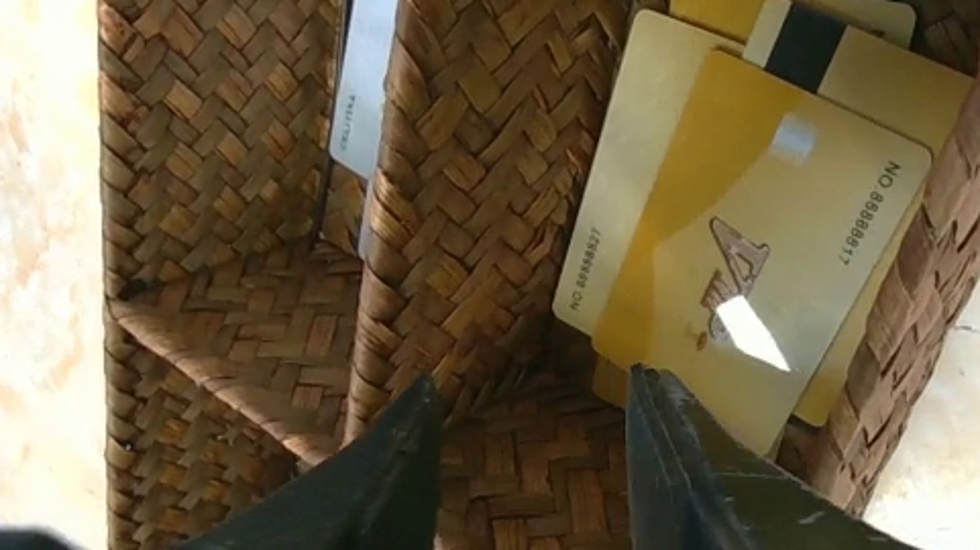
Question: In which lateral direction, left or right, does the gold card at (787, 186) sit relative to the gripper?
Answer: right

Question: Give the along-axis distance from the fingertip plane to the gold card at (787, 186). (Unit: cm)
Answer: ~6.0 centimetres

